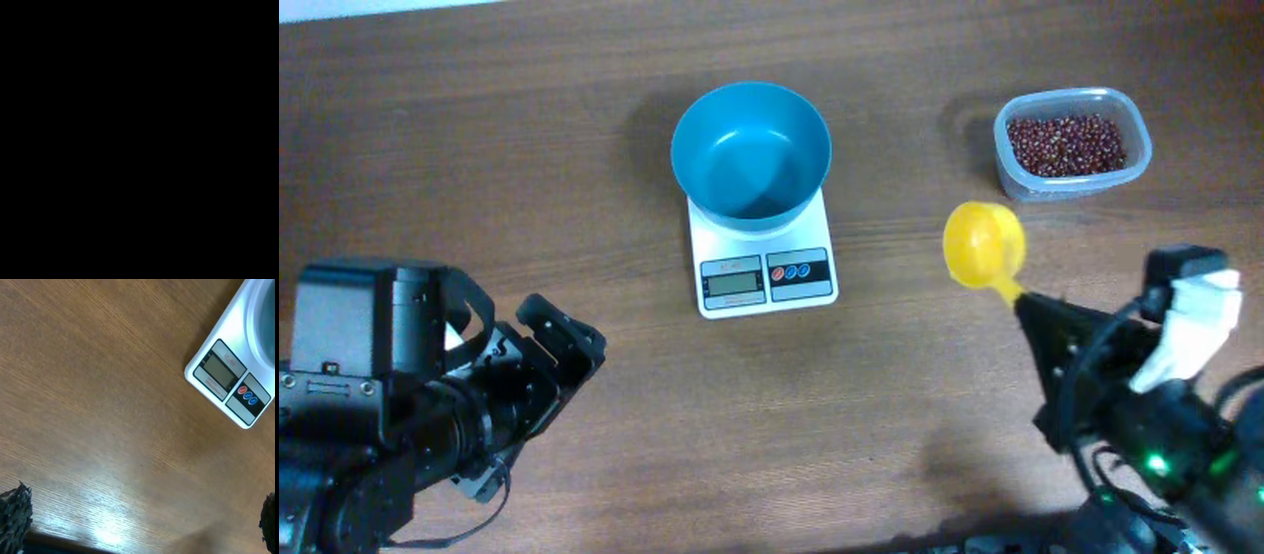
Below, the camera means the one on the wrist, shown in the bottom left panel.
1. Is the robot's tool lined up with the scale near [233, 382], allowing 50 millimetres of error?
No.
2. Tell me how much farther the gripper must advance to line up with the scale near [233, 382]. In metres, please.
About 0.251 metres.
